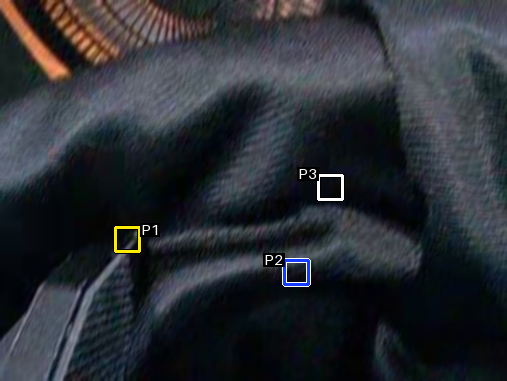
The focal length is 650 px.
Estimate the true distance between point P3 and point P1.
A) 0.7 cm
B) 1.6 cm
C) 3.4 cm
C
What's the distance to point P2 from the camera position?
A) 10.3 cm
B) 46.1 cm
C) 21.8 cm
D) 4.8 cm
A
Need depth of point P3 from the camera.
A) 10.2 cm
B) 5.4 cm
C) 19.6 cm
A
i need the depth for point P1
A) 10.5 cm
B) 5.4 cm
A
